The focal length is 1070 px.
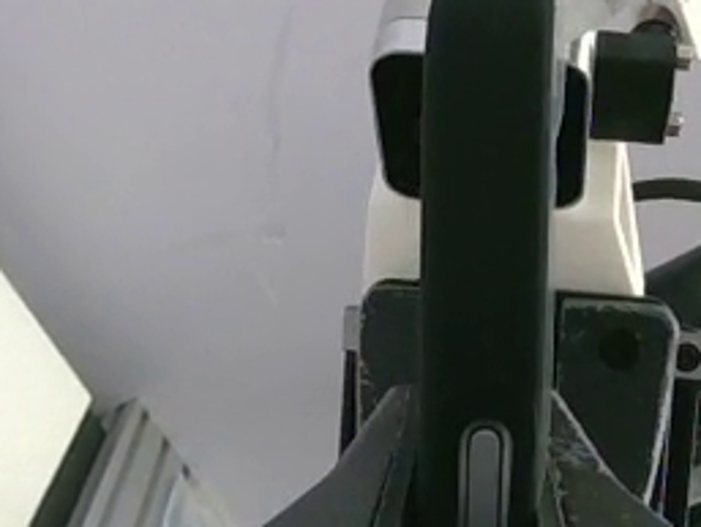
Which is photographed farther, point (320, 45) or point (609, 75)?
point (320, 45)

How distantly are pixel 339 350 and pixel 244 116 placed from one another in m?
0.197

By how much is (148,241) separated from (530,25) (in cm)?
73.6

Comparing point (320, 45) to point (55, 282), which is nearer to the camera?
point (320, 45)

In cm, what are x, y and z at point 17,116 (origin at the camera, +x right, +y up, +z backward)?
(-23.0, 10.3, -78.3)

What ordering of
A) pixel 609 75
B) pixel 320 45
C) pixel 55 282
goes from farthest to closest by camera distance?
pixel 55 282, pixel 320 45, pixel 609 75

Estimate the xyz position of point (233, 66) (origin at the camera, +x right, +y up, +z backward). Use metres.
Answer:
(-0.080, 0.137, -0.769)

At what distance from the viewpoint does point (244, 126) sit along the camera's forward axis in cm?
78.5

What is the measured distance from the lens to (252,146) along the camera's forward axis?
2.591 ft

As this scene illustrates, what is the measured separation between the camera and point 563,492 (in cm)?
10.0

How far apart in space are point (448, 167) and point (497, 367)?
19 mm

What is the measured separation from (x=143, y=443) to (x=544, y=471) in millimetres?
767

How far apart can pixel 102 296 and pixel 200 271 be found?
0.250ft

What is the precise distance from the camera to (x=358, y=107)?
0.777 m

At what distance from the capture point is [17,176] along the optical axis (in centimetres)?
80.0

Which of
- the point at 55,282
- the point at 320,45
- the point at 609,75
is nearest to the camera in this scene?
the point at 609,75

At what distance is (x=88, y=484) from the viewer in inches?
29.52

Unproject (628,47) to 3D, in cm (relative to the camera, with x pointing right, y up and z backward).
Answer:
(5.6, 4.3, -21.0)

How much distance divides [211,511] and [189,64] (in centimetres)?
36.1

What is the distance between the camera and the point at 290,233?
0.814 m

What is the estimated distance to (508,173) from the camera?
0.099 metres

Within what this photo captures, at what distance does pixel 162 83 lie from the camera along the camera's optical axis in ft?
2.540
